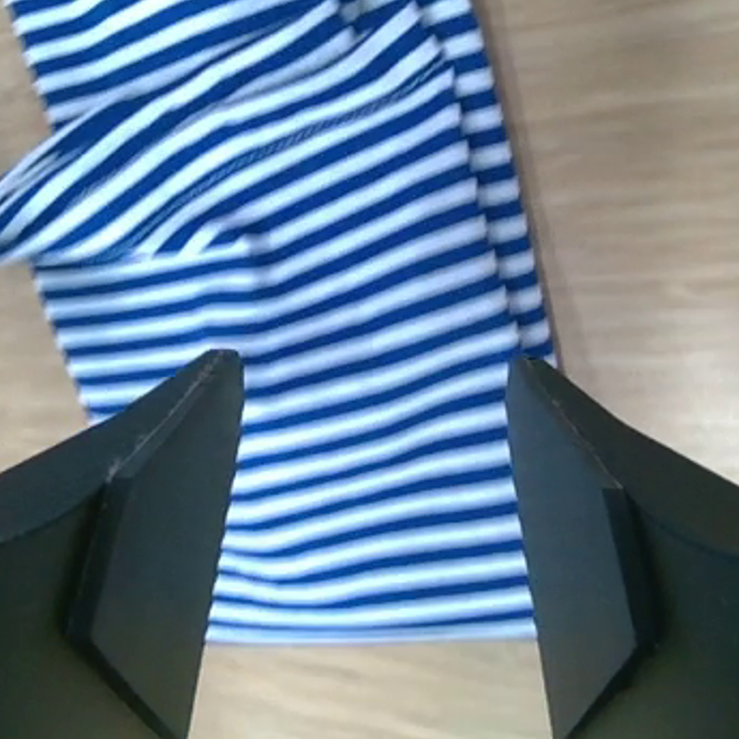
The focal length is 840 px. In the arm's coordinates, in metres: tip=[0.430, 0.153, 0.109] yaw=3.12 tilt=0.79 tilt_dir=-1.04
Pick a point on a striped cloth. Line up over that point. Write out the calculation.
Striped cloth: at (268, 178)
Where the gripper would land: (521, 282)
Offset right in the image ≈ -0.067 m
Offset up in the image ≈ 0.026 m
Image right, in the arm's axes = (cos(yaw), sin(yaw)) = (cos(3.12), sin(3.12)) = (-1.000, 0.022)
Image up, in the arm's axes = (-sin(yaw), cos(yaw)) = (-0.022, -1.000)
Move = offset right × image right + offset up × image up = -0.067 × (-1.000, 0.022) + 0.026 × (-0.022, -1.000) = (0.066, -0.027) m
New position = tip + move = (0.430, 0.153) + (0.066, -0.027) = (0.496, 0.126) m
Length of the move = √(0.066² + (-0.027)²) = 0.071 m
Lined up to begin with (within 0.02 m)? 0.071 ≥ 0.02, so no
